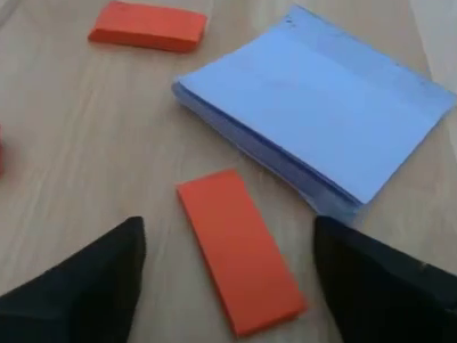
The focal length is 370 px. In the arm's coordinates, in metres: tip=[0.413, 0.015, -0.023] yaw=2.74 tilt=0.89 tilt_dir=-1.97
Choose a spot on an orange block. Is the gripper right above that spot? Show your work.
Orange block: pixel (261, 296)
Spot straight below the gripper: (225, 232)
Error right in the image ≈ 0.006 m
Error up in the image ≈ -0.021 m
Image right, in the arm's axes = (cos(yaw), sin(yaw)) = (cos(2.74), sin(2.74)) = (-0.920, 0.391)
Image up, in the arm's axes = (-sin(yaw), cos(yaw)) = (-0.391, -0.920)
Move = error right × image right + error up × image up = 0.006 × (-0.920, 0.391) + (-0.021) × (-0.391, -0.920) = (0.003, 0.022) m
New position = tip + move = (0.413, 0.015) + (0.003, 0.022) = (0.416, 0.037) m
Length of the move = √(0.003² + 0.022²) = 0.022 m
Lined up (within 0.02 m)? 0.022 ≥ 0.02, so no
